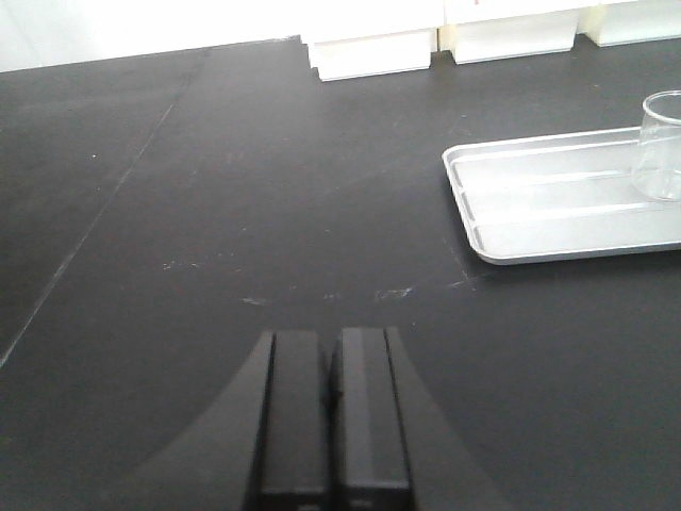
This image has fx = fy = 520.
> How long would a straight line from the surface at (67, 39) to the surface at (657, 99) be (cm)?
81.6
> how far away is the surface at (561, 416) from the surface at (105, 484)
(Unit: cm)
21.4
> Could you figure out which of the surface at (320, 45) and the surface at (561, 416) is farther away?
surface at (320, 45)
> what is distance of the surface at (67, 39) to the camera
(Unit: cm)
82.8
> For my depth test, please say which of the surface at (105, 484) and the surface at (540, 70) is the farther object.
surface at (540, 70)
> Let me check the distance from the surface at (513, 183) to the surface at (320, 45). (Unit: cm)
30.7
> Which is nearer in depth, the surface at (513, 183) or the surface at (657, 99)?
surface at (657, 99)
